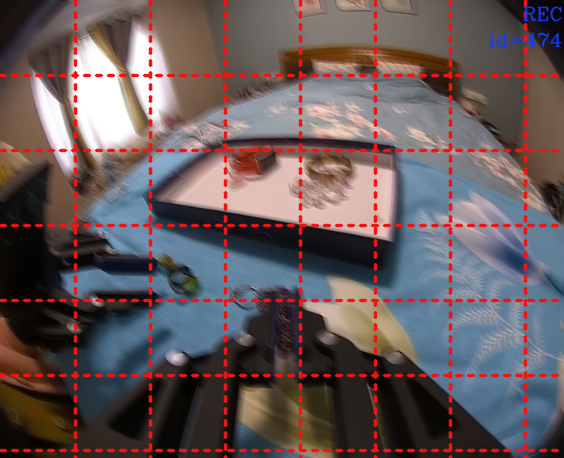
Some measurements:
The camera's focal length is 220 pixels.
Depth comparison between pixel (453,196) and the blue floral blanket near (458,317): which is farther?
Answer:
pixel (453,196)
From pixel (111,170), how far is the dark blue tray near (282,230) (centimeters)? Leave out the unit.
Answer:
222.9
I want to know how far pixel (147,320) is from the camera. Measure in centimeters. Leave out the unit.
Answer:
15.5
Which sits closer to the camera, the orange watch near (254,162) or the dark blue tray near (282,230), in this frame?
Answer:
dark blue tray
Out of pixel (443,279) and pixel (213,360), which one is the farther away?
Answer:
pixel (443,279)
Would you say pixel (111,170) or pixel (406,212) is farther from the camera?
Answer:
pixel (111,170)
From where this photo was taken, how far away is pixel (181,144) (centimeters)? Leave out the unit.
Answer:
81.6
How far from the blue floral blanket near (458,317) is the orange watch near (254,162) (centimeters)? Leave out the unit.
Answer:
28.2
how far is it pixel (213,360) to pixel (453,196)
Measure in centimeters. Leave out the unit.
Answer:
28.4
